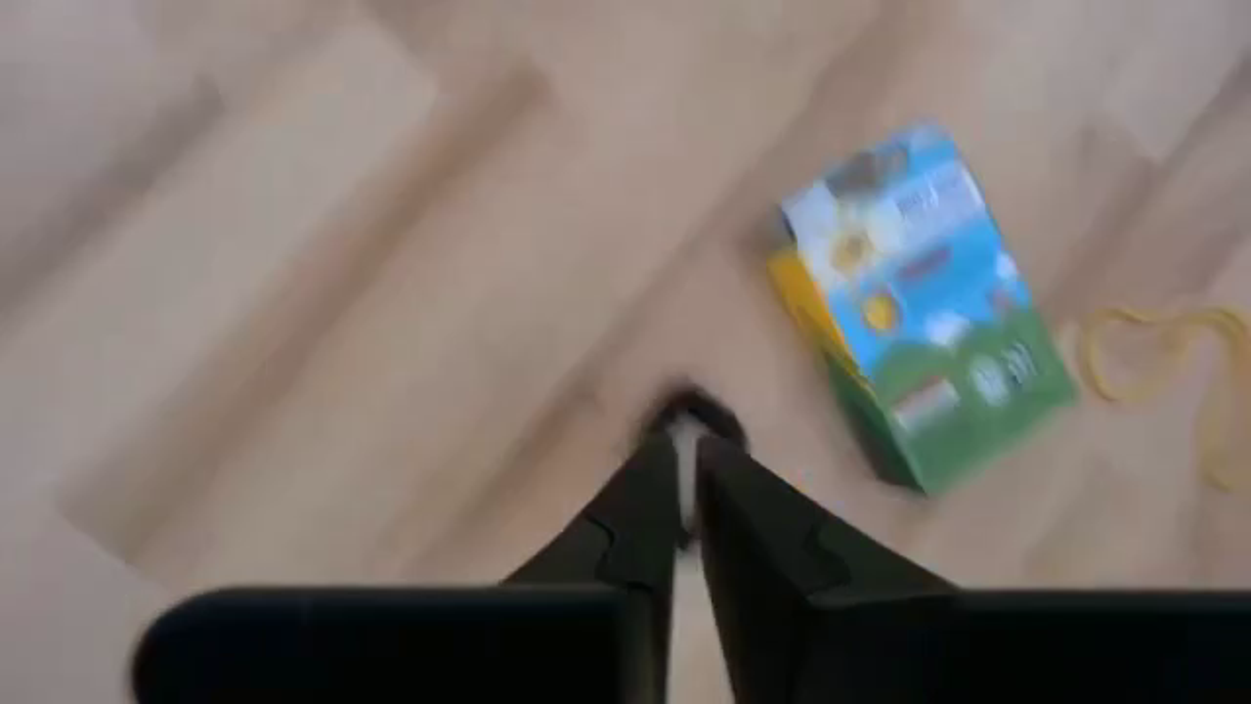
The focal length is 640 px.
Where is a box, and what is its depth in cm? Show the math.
Location: (892, 266)
Edges: (839, 167), (994, 452)
Size in the image = sqrt((994 - 839)^2 + (452 - 167)^2) = 324 px
Real size ≈ 11.0 cm
Depth = focal length * real size / size in the image = 640 * 11.0 / 324 = 21.7 cm
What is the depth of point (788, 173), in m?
0.232
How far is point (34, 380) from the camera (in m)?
0.183
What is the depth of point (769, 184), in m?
0.230
